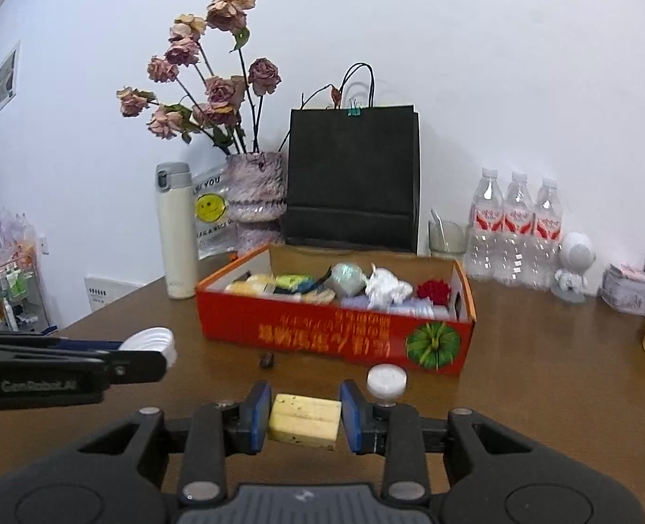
Judging by eye, the point at (302, 191) is 0.68 m from the camera.
The point at (114, 323) has a depth from the camera of 0.48 m.
The vector from the point at (210, 264) to the point at (302, 191) has a length of 0.27 m.
Depth-wise, of the point at (110, 54) and the point at (35, 246), the nearer is the point at (110, 54).
